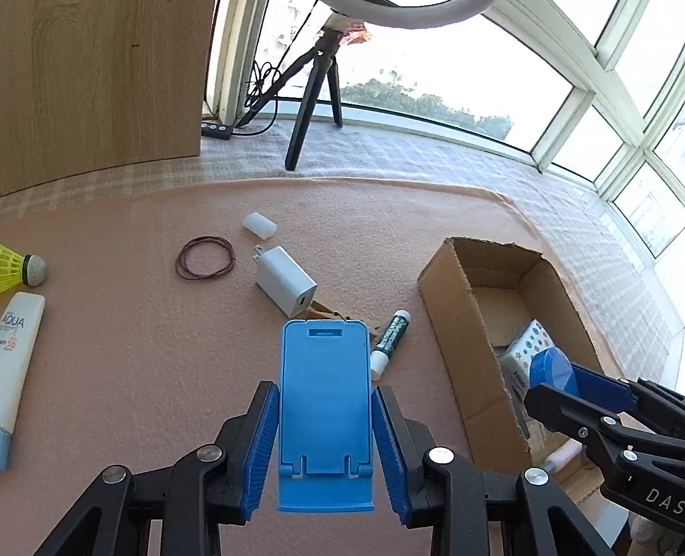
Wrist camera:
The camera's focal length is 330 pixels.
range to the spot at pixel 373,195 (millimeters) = 410
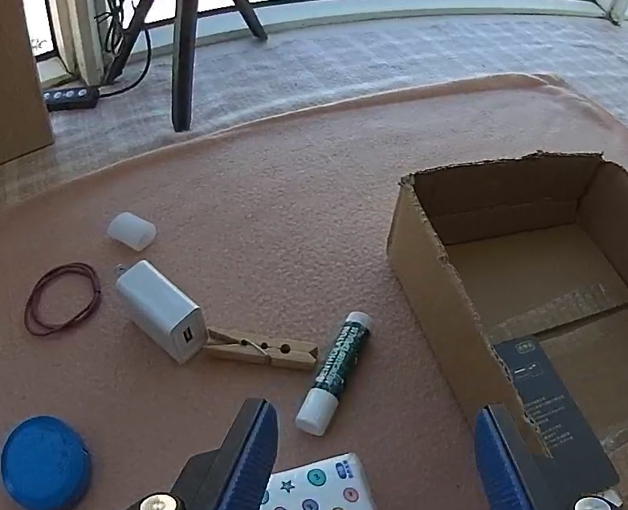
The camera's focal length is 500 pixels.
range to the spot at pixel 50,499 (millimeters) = 190
